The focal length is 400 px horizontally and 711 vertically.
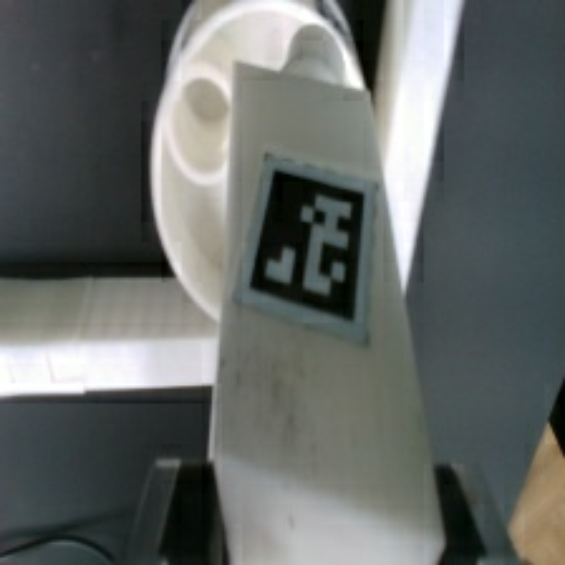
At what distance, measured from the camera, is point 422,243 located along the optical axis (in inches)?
9.46

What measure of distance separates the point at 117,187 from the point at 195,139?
0.051 metres

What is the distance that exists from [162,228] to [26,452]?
169 mm

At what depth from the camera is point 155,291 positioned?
22.4 centimetres

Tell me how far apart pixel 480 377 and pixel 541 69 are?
13.0 cm

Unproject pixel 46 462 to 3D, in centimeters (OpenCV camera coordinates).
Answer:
(-16.7, 7.2, 27.8)

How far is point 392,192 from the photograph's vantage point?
0.194m

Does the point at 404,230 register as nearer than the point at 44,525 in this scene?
Yes

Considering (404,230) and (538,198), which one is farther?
(538,198)

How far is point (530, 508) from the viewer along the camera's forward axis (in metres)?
1.464

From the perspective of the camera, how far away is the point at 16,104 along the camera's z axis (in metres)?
0.187

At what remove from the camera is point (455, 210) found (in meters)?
0.233

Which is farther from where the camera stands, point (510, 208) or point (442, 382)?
point (442, 382)

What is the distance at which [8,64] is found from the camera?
0.180 m

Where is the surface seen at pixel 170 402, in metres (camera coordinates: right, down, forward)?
(-0.078, 0.047, 0.269)

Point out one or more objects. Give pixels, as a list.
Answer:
- held leg [298,379]
- seat [228,139]

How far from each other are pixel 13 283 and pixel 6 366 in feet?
0.086

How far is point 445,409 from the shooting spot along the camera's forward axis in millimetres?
298
